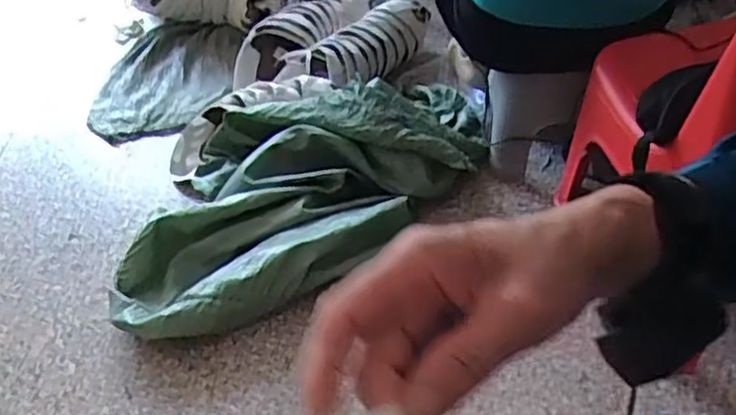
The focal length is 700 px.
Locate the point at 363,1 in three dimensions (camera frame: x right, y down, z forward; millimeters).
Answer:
(-10, -485, 1649)

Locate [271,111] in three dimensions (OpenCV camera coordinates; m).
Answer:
(-0.181, -0.180, 1.309)

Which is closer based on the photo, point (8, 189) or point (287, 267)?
point (287, 267)

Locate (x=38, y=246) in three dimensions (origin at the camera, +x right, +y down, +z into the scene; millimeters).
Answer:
(-629, 75, 1337)

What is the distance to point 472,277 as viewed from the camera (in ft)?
0.895

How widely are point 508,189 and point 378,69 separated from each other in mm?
502

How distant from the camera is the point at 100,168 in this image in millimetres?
1504

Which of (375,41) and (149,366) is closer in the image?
(149,366)

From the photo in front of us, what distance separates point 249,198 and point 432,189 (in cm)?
33.1

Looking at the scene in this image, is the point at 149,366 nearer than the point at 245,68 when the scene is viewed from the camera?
Yes

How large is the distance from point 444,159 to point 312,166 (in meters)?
0.239

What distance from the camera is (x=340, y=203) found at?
122.2cm

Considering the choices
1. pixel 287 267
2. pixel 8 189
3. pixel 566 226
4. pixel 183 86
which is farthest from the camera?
pixel 183 86

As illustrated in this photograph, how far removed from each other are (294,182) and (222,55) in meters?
0.684

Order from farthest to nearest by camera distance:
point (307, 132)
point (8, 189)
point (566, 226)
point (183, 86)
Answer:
point (183, 86) → point (8, 189) → point (307, 132) → point (566, 226)

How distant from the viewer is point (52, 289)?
1.261 meters

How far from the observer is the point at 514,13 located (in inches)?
43.74

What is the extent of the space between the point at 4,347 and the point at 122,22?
1.069 m

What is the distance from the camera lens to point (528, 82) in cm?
126.1

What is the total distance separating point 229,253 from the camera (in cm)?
122.2

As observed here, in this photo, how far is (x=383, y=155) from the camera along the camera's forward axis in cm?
126.2

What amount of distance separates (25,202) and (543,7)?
1081mm

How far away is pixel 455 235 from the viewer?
0.283 meters
